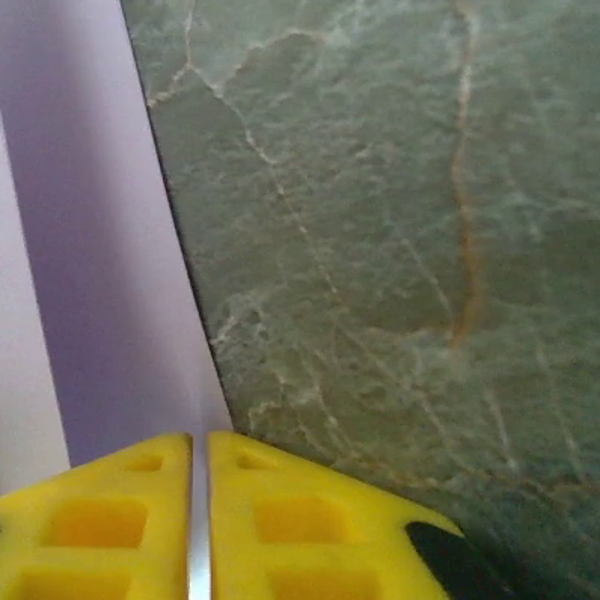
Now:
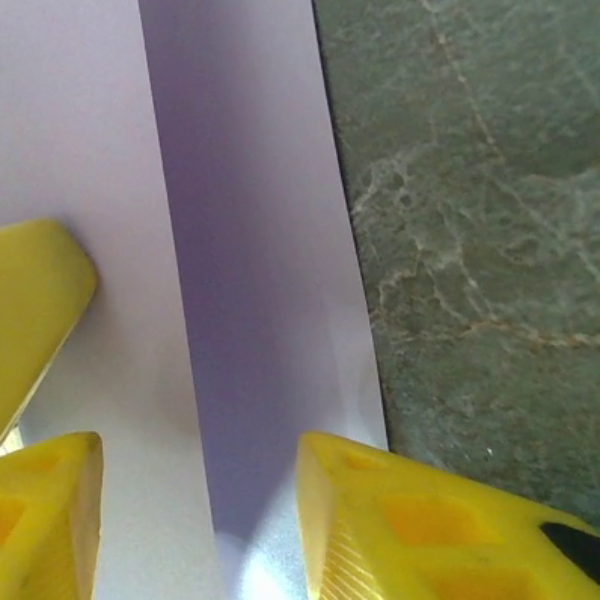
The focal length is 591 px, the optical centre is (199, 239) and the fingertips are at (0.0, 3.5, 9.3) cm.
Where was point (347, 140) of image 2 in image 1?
[203, 272]
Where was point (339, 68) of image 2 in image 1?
[189, 202]
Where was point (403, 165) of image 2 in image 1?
[258, 302]
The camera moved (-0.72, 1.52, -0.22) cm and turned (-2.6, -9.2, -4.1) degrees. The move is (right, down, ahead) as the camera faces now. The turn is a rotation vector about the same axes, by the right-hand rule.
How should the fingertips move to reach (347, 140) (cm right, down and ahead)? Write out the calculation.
In image 1: (203, 272)
Lens distortion: small
Without the rotation = (203, 272) rotated by (2.6, 9.2, 4.1) degrees = (297, 249)
Parallax in y = 249 − 140 = 109 px
Pixels from centre = 249 − 239 = 10 px
Depth = (focal length × move down − pixels from centre × move ahead) / parallax = (591 × 1.52 − 10 × (-0.22)) / 109 = (898.32 − (-2.2)) / 109 = 900.52 / 109 = 8.3 cm
Right of the camera = (x − centre x) × depth / focal length = (347 − 199) × 8.3 / 591 = 2.1 cm
Down from the camera = (y − centre y) × depth / focal length = (140 − 239) × 8.3 / 591 = -1.4 cm
Offset = (right, down, depth) − fingertips = (2.1, -1.4, 8.3) − (0.0, 3.5, 9.3) = (2.1, -4.9, -1.0) cm
If I closed now, would that point be between the fingertips? no
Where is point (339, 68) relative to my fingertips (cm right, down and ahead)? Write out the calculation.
In image 1: (189, 202)
Lens distortion: small
Without the rotation = (189, 202) rotated by (2.6, 9.2, 4.1) degrees = (288, 177)
Parallax in y = 177 − 68 = 109 px
Pixels from centre = 177 − 239 = -62 px
Depth = (focal length × move down − pixels from centre × move ahead) / parallax = (591 × 1.52 − (-62) × (-0.22)) / 109 = (898.32 − 13.64) / 109 = 884.68 / 109 = 8.1 cm
Right of the camera = (x − centre x) × depth / focal length = (339 − 199) × 8.1 / 591 = 1.9 cm
Down from the camera = (y − centre y) × depth / focal length = (68 − 239) × 8.1 / 591 = -2.3 cm
Offset = (right, down, depth) − fingertips = (1.9, -2.3, 8.1) − (0.0, 3.5, 9.3) = (1.9, -5.8, -1.2) cm
If I closed now, would that point be between the fingertips? no
